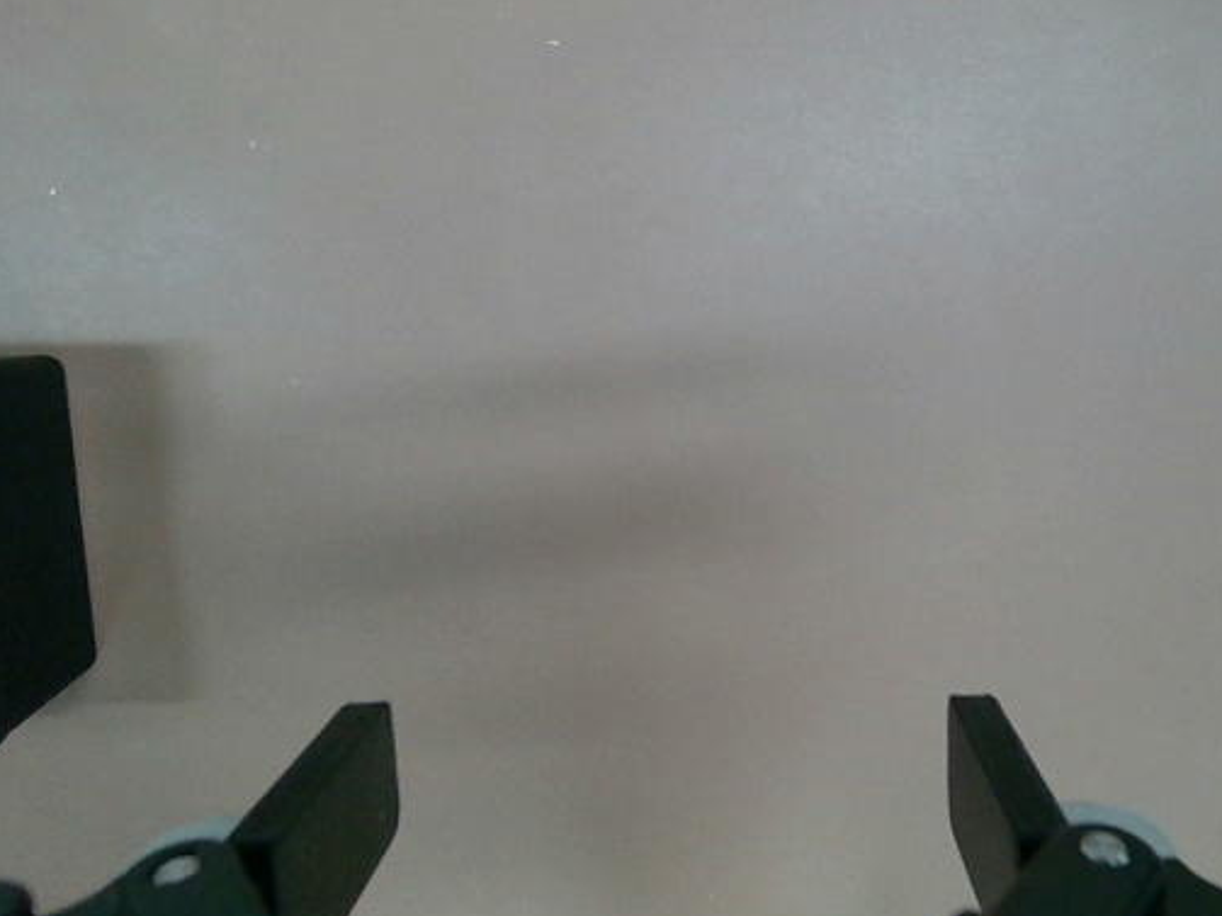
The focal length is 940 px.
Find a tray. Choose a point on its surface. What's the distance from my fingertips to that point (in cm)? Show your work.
Where the fingertips would meet: at (673, 715), depth ≈ 16.4 cm
Tray: at (18, 528), depth ≈ 58.5 cm
Forward = object depth − fingertip depth = 58.5 − 16.4 = 42.1 cm
Right of the fingertips ≈ -44.0 cm
Down from the fingertips ≈ 3.8 cm
Total distance = √(forward² + right² + down²) = √(42.1² + (-44.0)² + 3.8²) = 61.0 cm
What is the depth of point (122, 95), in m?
0.600
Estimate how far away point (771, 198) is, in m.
0.592
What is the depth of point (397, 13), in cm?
58.6
